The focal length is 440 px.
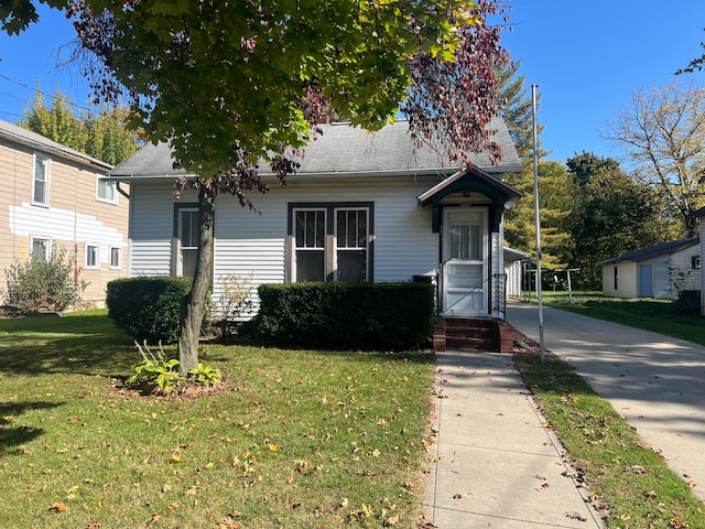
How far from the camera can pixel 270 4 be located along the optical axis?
11.4 feet

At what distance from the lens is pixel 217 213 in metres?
11.0

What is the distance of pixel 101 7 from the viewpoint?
3.49 meters

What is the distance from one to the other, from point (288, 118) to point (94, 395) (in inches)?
166

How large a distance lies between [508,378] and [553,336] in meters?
5.10

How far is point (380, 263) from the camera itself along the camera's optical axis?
10.3 m

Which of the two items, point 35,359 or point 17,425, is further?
point 35,359

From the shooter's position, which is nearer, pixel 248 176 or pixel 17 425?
pixel 17 425

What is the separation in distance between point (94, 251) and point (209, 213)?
16.8 meters

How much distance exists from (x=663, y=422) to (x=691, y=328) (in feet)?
33.1

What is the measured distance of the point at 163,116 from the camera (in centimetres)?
369

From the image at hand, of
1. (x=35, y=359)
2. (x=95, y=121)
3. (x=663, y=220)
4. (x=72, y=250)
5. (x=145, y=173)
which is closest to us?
(x=35, y=359)

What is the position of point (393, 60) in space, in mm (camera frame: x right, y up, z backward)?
(344, 1704, -3662)

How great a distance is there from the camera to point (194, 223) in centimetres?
1118

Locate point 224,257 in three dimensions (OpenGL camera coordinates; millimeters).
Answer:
(-3214, 179, -11000)

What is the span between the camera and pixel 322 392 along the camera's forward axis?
5.70 m

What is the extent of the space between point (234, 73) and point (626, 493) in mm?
4606

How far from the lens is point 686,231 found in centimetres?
3391

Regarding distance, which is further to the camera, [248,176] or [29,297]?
[29,297]

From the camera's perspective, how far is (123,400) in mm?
5363

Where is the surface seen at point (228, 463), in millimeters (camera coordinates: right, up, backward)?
(-1037, -1664, -3676)

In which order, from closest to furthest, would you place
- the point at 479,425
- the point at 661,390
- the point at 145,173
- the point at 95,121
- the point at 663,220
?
the point at 479,425
the point at 661,390
the point at 145,173
the point at 95,121
the point at 663,220

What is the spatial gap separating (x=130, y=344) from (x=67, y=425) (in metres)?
4.99
